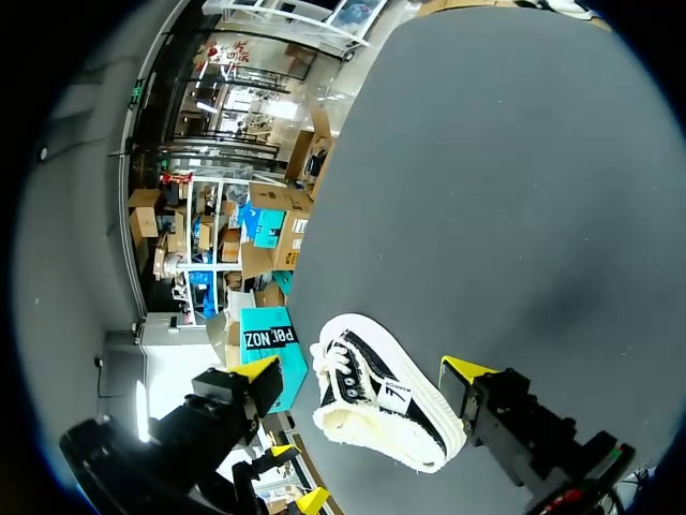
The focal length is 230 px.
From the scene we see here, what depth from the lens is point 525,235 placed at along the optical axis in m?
0.149

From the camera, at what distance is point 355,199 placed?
0.359 metres

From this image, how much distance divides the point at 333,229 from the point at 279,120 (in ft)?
15.436

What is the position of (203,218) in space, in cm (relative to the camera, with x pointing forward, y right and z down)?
(203.0, -173.1, -62.2)

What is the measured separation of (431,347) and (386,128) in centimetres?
31.4

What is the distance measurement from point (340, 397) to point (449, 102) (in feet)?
1.156

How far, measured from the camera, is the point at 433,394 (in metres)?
0.214

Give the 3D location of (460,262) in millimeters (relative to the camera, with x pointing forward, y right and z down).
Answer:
(205, 101, -11)

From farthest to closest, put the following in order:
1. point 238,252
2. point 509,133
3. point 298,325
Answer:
1. point 238,252
2. point 298,325
3. point 509,133

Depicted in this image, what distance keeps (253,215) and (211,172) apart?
123.8 cm

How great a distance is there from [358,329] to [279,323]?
38.4 centimetres

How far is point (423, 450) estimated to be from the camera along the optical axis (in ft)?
0.577

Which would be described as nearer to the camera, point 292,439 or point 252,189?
point 292,439

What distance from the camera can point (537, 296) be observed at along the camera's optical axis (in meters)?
0.140

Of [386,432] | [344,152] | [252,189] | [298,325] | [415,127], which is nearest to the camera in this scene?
[386,432]

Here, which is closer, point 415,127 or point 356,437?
point 356,437

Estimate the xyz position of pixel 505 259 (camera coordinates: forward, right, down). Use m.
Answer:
(0.166, 0.129, -0.013)

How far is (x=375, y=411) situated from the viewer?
0.187m

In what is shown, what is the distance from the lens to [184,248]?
78.85 inches

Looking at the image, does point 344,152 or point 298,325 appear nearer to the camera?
point 344,152

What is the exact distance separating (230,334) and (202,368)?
1.950 metres

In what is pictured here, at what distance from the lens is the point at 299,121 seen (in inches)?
115.47

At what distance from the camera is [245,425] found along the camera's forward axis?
2.43 inches
